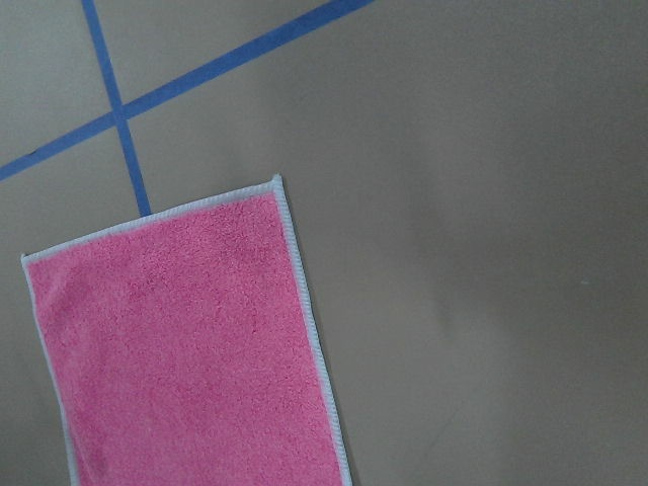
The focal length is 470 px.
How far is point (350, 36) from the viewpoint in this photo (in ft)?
0.81

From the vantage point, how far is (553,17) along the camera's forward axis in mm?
207

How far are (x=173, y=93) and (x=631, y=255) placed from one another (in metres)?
0.27

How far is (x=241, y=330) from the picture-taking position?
29.4 cm

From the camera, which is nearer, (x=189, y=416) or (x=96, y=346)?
(x=189, y=416)

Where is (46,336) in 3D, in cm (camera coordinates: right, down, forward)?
(-22.3, 7.7, 37.4)

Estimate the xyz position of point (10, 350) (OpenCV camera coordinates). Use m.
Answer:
(-0.268, 0.094, 0.397)

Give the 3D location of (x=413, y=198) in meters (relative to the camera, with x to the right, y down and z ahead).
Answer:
(0.046, -0.022, 0.243)

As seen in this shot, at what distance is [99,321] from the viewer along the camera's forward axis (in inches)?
13.75

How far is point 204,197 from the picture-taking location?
296 mm

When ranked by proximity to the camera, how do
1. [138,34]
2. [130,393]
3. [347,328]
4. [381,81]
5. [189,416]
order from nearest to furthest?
1. [381,81]
2. [347,328]
3. [138,34]
4. [189,416]
5. [130,393]

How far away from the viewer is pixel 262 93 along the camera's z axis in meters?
0.27

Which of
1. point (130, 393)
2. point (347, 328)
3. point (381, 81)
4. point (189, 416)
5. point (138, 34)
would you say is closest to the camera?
point (381, 81)

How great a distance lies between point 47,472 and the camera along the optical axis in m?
0.40

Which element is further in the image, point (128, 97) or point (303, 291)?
point (128, 97)

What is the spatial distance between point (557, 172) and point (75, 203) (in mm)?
317

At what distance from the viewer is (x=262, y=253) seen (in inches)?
11.08

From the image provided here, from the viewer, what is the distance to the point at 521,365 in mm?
232

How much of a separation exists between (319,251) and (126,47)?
18.8cm

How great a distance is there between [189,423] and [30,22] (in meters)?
0.31

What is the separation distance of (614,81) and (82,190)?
33.2 centimetres

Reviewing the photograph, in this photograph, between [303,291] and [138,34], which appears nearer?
[303,291]

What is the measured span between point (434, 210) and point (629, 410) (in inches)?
5.08
